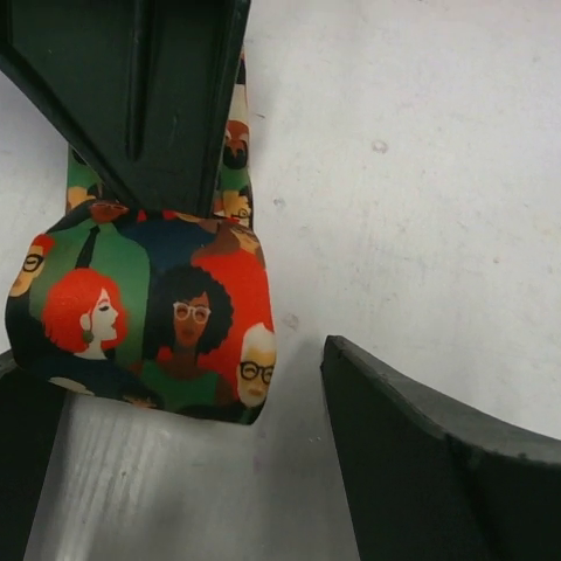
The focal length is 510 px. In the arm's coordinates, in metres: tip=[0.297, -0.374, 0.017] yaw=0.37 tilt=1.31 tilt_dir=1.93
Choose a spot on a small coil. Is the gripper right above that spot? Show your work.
Small coil: pixel (145, 310)
Going straight down, the gripper lands at: (193, 350)
Error right in the image ~ -0.010 m
Error up in the image ~ -0.010 m (measured in the arm's xy plane; from this camera angle, the point appears above the landing spot)
Image right, in the arm's axes = (cos(yaw), sin(yaw)) = (cos(0.37), sin(0.37)) = (0.932, 0.362)
Image up, in the arm's axes = (-sin(yaw), cos(yaw)) = (-0.362, 0.932)
Move = error right * image right + error up * image up = -0.010 * (0.932, 0.362) + (-0.010) * (-0.362, 0.932) = (-0.006, -0.013) m
Target = tip + move = (0.297, -0.374) + (-0.006, -0.013) = (0.291, -0.387) m
Length of the move = sqrt((-0.006)**2 + (-0.013)**2) = 0.014 m
Lined up (within 0.02 m)? 0.014 < 0.02, so yes
